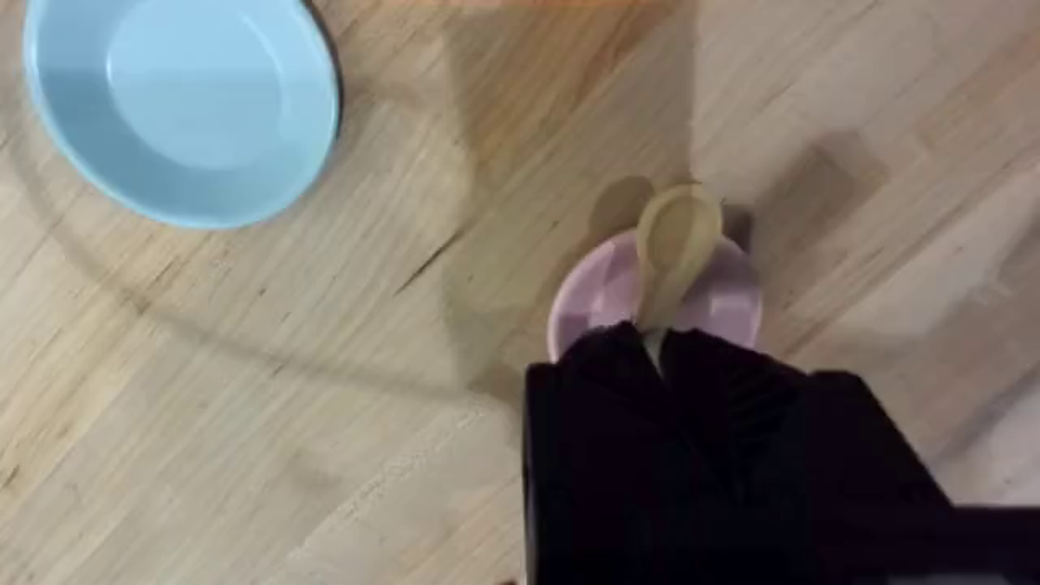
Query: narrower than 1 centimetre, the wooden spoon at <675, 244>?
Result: no
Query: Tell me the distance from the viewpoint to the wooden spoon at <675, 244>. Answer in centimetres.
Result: 20.7 centimetres
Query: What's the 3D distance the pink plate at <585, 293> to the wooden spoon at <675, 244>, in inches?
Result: 1.4 inches
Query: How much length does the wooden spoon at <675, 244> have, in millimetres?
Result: 43 millimetres
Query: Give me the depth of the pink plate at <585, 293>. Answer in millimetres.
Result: 207 millimetres
